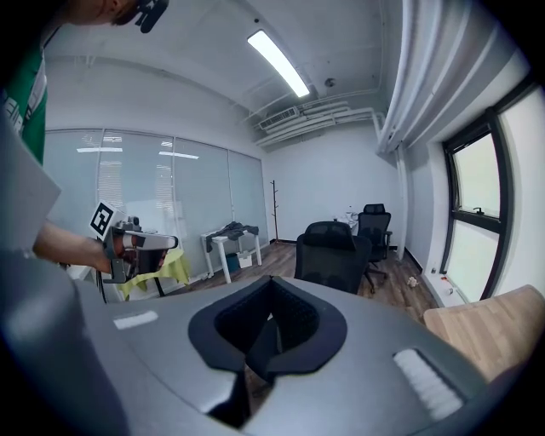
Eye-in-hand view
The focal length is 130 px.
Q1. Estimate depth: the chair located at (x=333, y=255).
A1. 0.77 meters

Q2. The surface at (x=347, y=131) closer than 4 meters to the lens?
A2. yes

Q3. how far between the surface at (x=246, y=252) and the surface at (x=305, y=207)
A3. 1.66 meters

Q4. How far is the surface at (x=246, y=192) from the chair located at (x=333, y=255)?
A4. 2.42 meters

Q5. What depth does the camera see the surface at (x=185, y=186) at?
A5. 1.77 meters

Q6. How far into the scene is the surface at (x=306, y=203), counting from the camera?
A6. 2.93 meters

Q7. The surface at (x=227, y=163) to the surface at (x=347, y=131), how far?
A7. 2.62 meters

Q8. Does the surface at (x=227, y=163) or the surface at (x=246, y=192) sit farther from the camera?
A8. the surface at (x=246, y=192)

